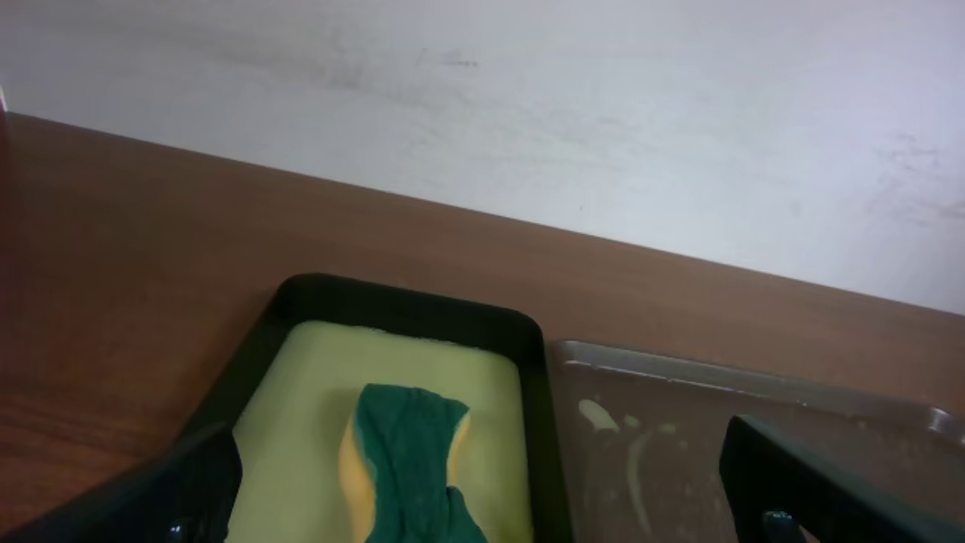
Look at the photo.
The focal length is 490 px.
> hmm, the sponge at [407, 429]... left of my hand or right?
left
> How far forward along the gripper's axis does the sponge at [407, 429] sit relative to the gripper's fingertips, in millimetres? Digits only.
132
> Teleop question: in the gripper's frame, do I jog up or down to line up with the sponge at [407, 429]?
down
